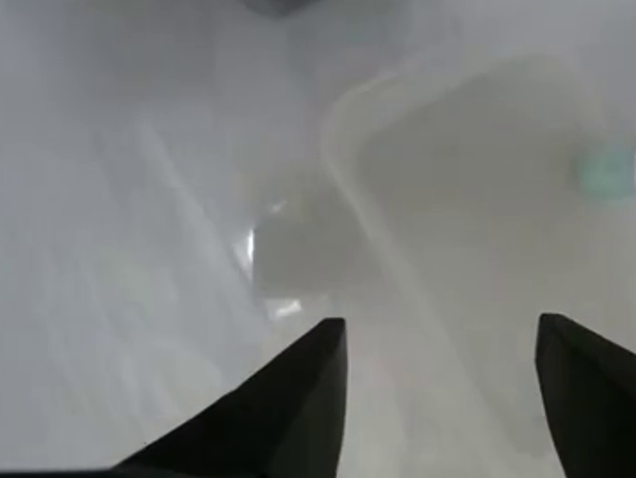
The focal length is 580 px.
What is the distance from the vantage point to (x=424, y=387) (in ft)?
0.841

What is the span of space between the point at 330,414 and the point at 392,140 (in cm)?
18.1

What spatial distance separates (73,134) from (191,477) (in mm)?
233

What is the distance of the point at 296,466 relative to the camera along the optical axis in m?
0.072

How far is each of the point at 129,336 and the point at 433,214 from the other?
0.468 feet

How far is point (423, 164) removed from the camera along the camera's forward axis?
9.95 inches

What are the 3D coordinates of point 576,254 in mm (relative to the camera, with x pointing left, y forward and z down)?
(-116, 249, 7)

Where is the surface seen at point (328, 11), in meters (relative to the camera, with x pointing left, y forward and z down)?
(-0.005, 0.253, -0.098)

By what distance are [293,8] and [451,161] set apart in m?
0.094

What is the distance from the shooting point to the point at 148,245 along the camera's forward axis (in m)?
0.263

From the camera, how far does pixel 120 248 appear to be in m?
0.264

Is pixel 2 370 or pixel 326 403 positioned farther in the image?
pixel 2 370

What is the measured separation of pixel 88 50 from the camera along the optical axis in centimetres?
26.1

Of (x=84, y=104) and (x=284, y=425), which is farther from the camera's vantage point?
(x=84, y=104)

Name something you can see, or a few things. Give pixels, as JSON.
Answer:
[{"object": "clear plastic bin", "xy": [546, 214]}]

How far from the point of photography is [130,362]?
0.265m

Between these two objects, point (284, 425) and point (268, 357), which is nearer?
point (284, 425)

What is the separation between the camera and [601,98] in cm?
24.6
